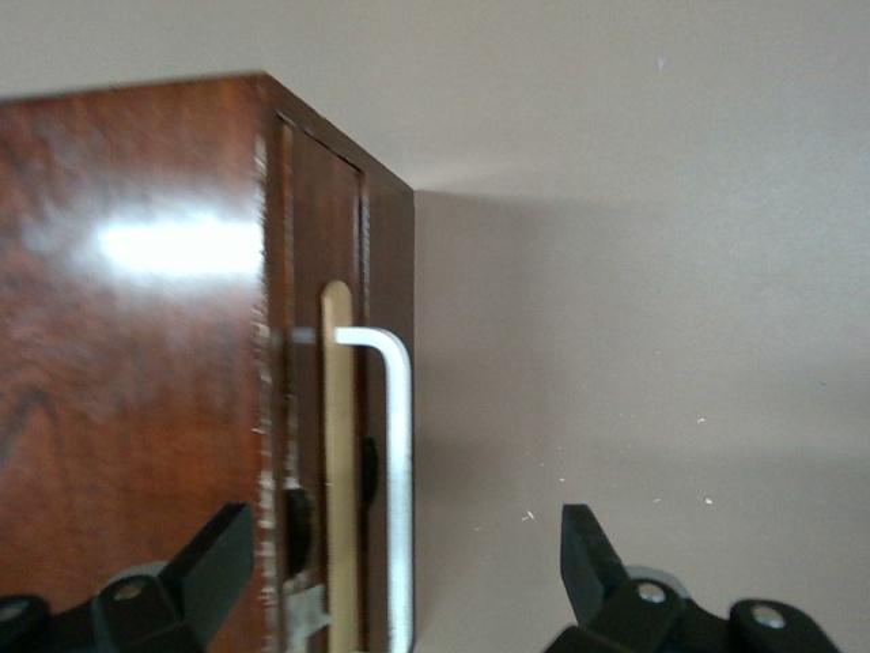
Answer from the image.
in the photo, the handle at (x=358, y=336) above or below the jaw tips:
above
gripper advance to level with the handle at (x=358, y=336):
7 cm
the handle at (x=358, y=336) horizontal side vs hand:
left
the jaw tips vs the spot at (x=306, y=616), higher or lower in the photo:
higher
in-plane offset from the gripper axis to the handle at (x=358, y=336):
left: 3 cm, then up: 5 cm
